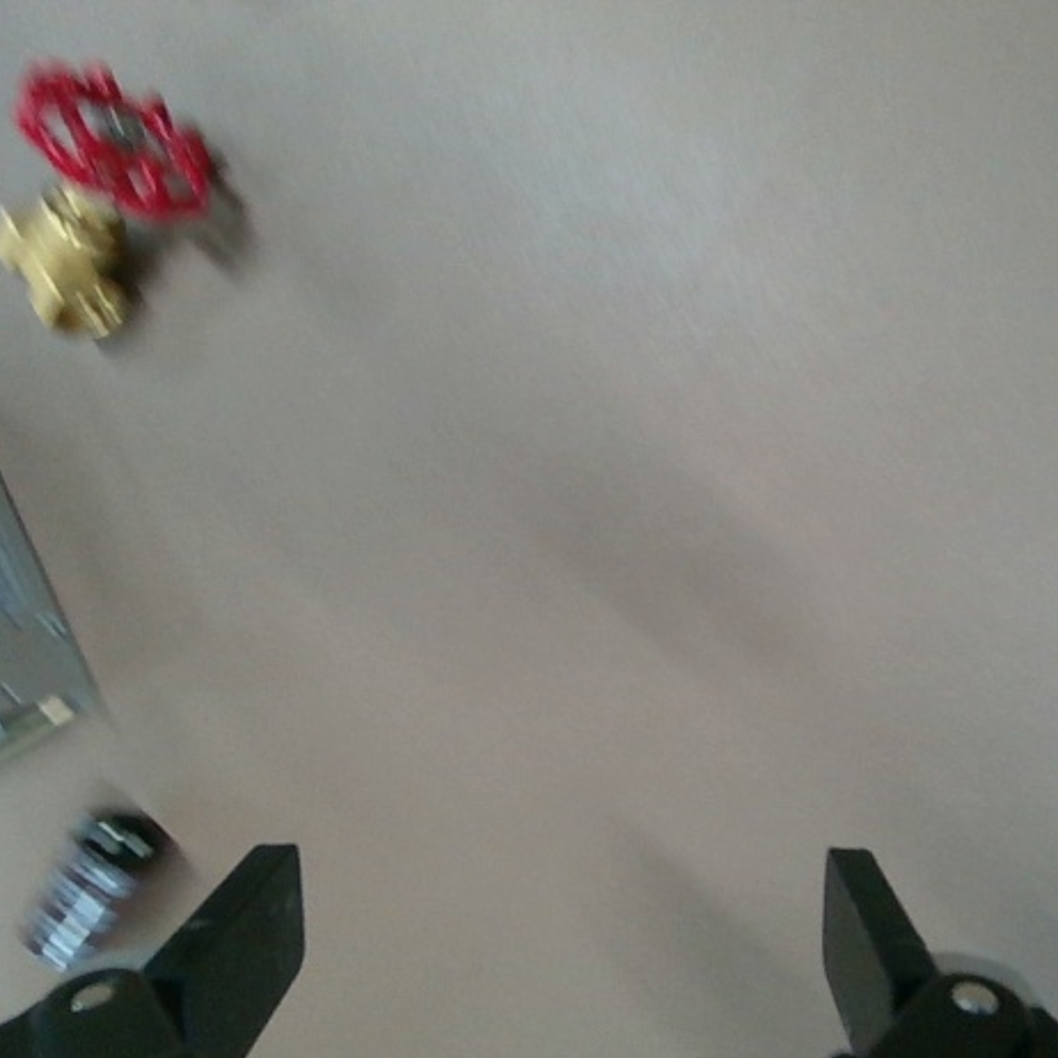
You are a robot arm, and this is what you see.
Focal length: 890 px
Where along the depth axis is the electrolytic capacitor, counting from the camera?
=> 28.5 cm
how wide is the electrolytic capacitor, more than 6 cm? Write 1 for yes and 0 for no.
=> 0
